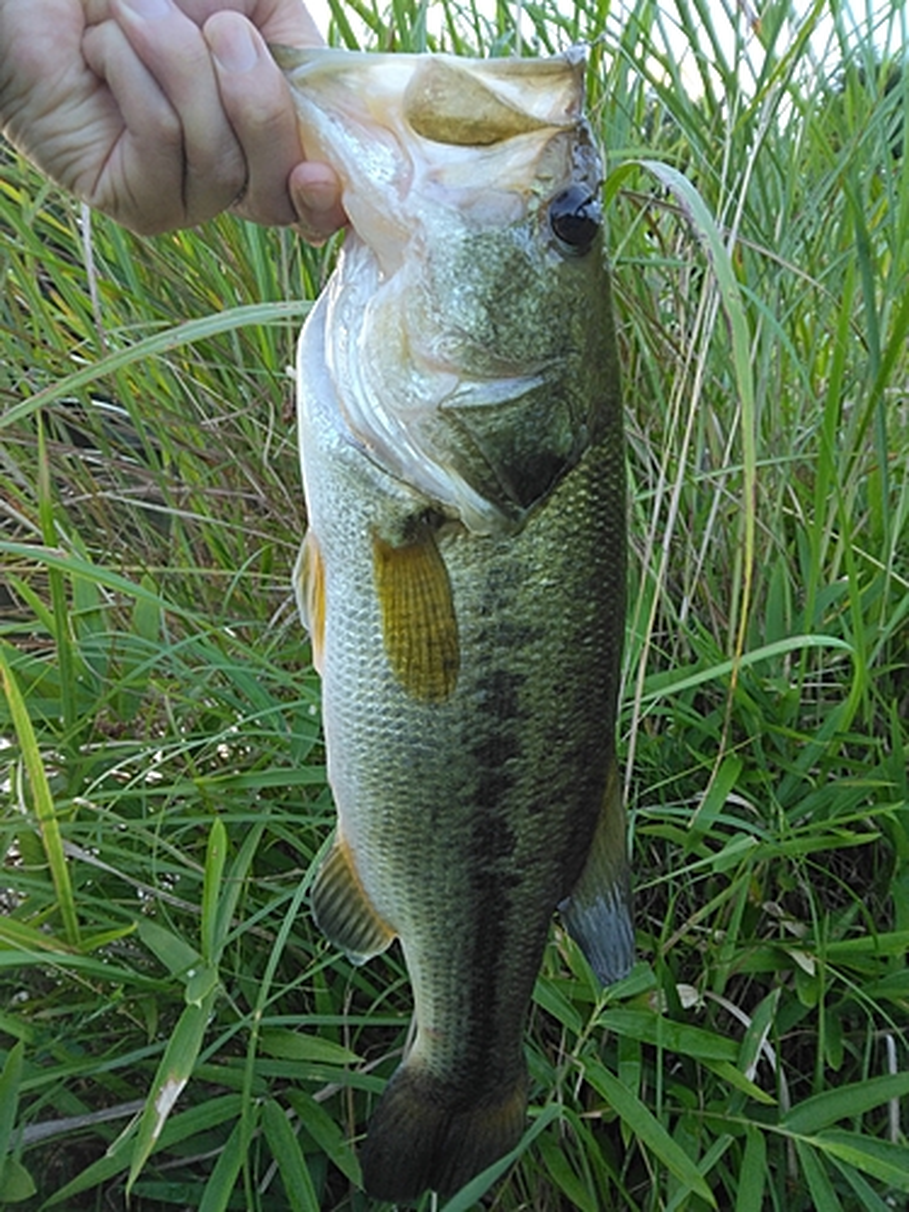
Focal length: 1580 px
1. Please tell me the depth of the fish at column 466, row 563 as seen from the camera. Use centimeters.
I'd say 51.1 centimeters.
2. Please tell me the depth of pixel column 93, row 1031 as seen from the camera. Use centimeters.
I'd say 60.1 centimeters.
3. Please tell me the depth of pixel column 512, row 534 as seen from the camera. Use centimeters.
I'd say 51.0 centimeters.
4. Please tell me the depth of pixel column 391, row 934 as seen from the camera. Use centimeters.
I'd say 54.6 centimeters.
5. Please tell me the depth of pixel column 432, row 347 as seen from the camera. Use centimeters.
I'd say 50.8 centimeters.
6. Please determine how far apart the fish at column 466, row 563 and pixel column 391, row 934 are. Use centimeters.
My estimate is 13.4 centimeters.
